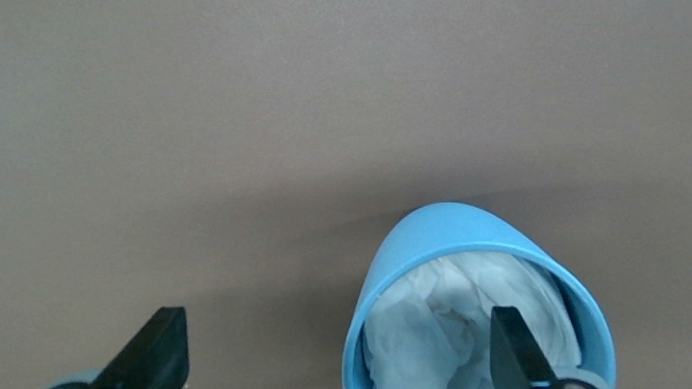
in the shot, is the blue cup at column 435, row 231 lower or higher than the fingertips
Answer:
higher
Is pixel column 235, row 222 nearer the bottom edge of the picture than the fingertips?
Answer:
no
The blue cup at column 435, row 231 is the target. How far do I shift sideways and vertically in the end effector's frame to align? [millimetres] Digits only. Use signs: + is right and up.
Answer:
(+33, +22)
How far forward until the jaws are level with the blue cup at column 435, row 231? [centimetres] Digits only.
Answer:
2.0
